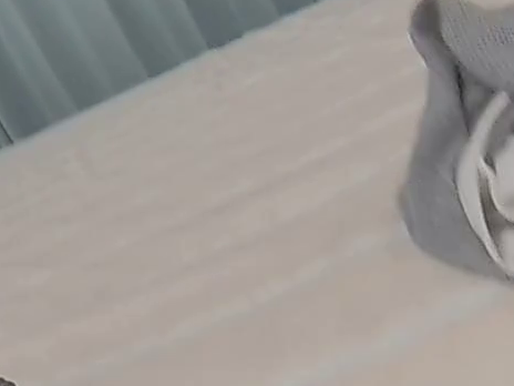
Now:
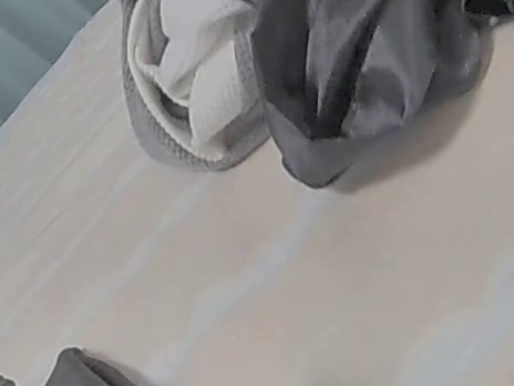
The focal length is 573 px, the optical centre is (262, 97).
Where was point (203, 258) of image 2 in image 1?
[513, 366]
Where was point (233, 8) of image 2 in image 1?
out of view
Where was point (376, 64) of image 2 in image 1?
out of view
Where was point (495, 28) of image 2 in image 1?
out of view
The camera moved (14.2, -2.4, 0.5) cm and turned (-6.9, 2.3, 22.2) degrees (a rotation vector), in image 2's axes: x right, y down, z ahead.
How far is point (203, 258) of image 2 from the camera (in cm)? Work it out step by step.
Match in image 1: (513, 366)
Lens distortion: too large to triangulate
Depth ≈ 21.4 cm
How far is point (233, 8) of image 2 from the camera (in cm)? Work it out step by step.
Match in image 1: out of view, so can't triangulate
Depth ≈ 20.1 cm
